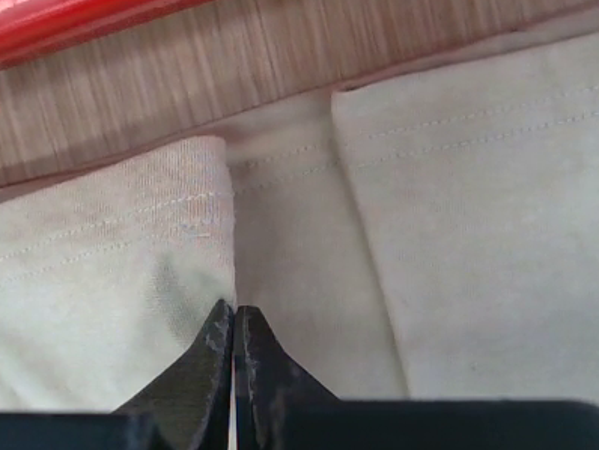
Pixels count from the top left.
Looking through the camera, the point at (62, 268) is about one hundred sixty-six millimetres away.
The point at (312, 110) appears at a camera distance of one hundred seventy millimetres.
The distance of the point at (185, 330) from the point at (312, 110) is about seventy-two millimetres.
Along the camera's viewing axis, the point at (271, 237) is one hundred seventy-two millimetres out.
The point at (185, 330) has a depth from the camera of one hundred sixty-four millimetres.
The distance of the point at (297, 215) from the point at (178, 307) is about forty-three millimetres.
